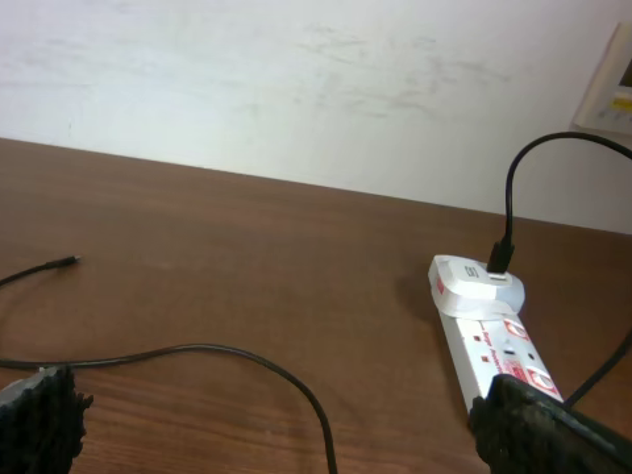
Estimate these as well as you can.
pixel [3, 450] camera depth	2.7in
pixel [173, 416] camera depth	10.6in
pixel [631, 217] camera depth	25.4in
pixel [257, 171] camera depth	24.5in
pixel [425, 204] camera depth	25.1in
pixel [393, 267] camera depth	18.5in
